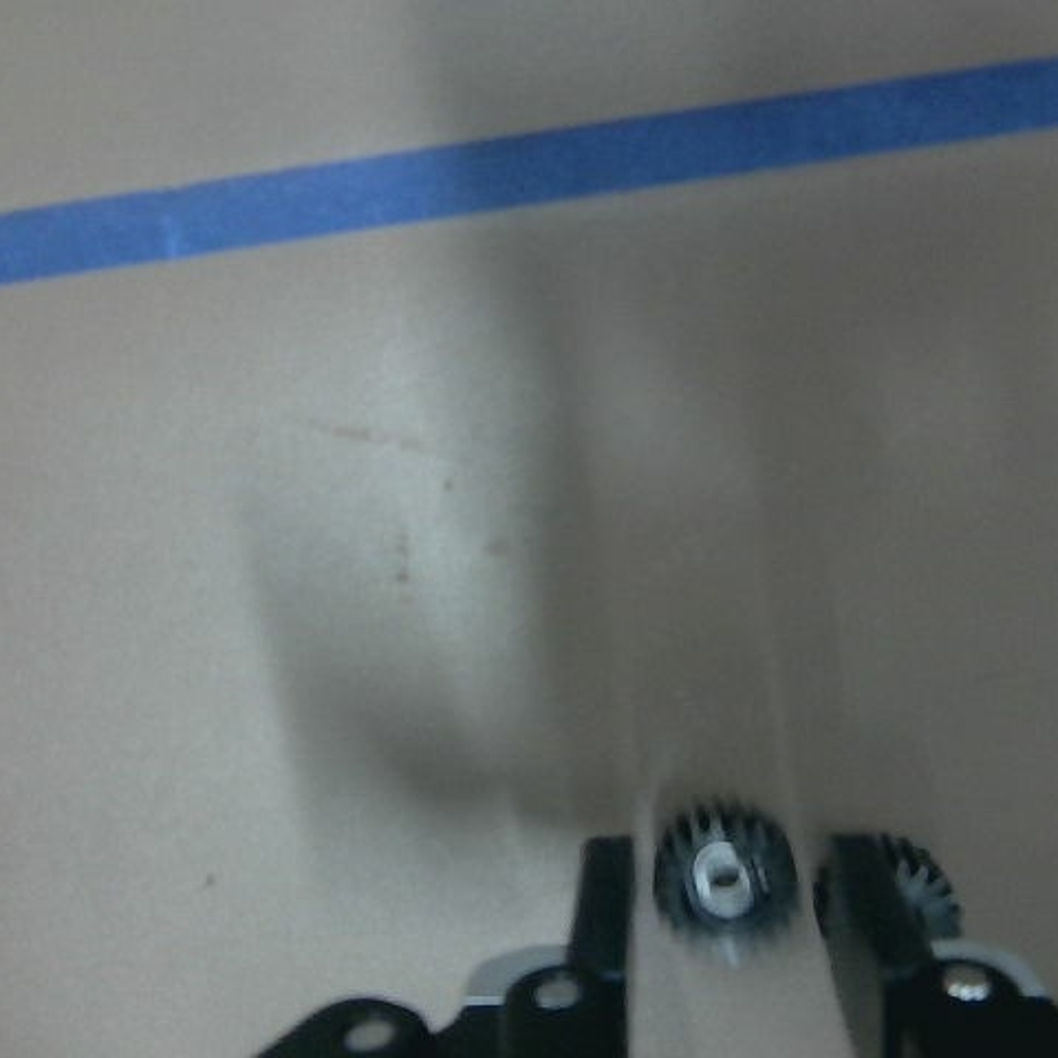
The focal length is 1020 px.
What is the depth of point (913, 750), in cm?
16.5
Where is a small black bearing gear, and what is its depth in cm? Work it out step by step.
Position in the image: (724, 869)
Edge pixels: (655, 869), (794, 869)
Size in the image = 794 - 655 = 139 px
Physical size ≈ 2.2 cm
Depth = focal length * physical size / size in the image = 1020 * 2.2 / 139 = 16.1 cm
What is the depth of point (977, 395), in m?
0.158
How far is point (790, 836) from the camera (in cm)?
16.6
